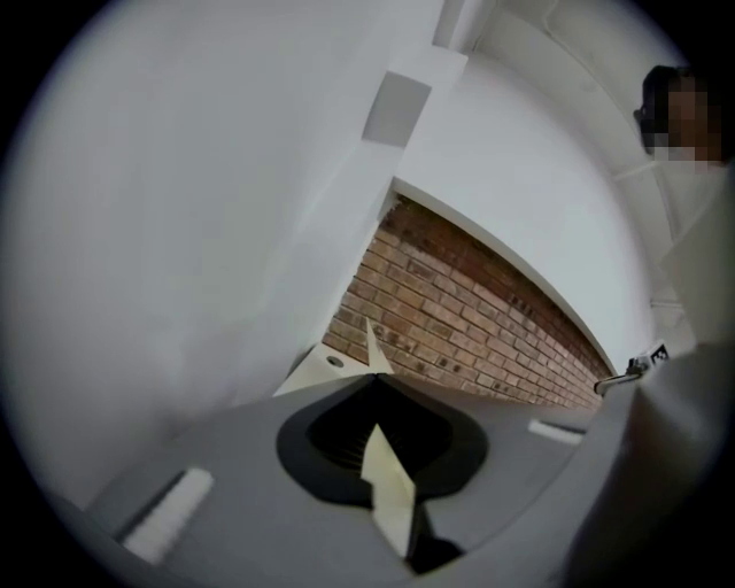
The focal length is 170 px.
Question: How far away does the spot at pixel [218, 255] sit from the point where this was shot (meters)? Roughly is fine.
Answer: 0.25 m

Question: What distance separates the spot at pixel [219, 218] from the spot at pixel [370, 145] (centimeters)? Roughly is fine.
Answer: 50 cm

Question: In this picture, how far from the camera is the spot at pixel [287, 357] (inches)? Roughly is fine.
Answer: 19 in

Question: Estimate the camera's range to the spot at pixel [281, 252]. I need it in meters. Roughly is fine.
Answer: 0.44 m

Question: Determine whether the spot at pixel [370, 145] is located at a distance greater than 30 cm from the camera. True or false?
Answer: True

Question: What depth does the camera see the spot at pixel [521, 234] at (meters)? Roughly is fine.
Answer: 0.53 m

